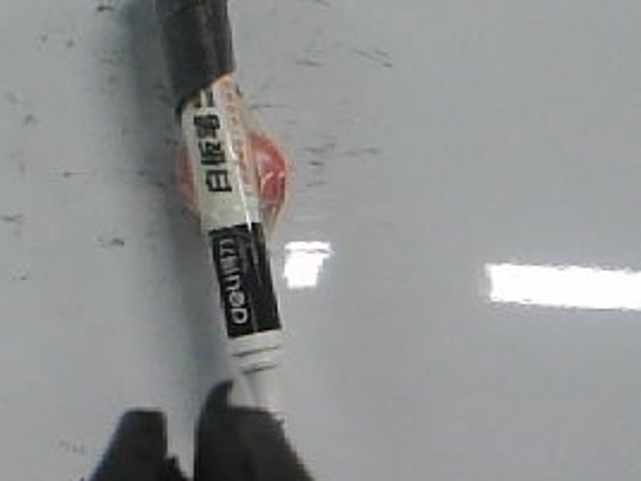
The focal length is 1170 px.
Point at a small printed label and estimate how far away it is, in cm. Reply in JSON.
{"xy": [240, 257], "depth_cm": 29.8}
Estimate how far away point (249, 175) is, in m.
0.303
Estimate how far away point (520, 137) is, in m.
0.328
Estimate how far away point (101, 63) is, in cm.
32.9
